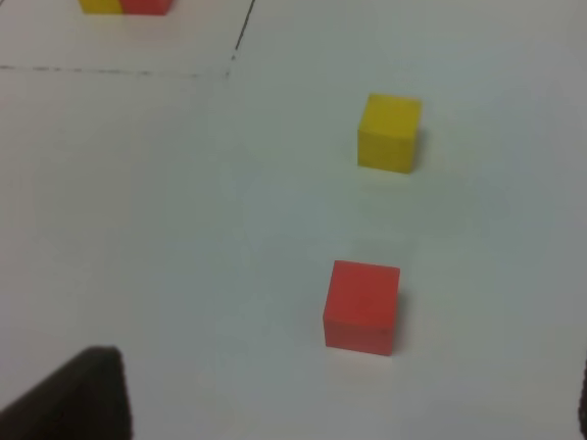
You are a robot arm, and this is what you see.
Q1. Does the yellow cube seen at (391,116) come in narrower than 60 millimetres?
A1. yes

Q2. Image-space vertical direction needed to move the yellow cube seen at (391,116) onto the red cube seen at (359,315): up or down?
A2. down

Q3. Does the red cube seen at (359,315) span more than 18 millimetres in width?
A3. yes

